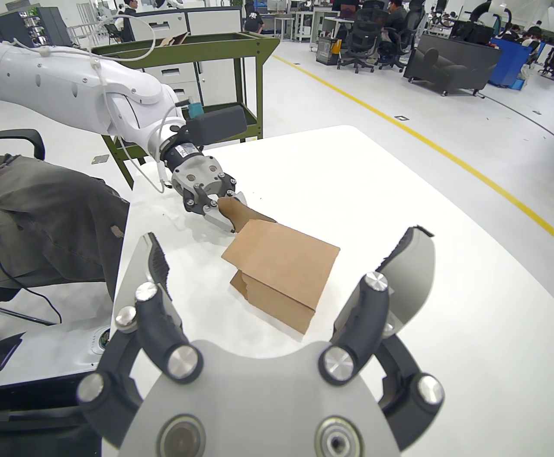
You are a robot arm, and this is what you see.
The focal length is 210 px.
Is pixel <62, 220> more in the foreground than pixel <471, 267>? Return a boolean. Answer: false
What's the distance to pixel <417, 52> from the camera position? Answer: 287.5 cm
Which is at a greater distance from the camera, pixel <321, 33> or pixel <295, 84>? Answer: pixel <321, 33>
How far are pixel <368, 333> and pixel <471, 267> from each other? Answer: 35.4 cm
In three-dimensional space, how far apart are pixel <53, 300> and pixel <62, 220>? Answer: 74.4 cm
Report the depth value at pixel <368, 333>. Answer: 6.6 cm
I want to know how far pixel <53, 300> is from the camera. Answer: 85.0 cm
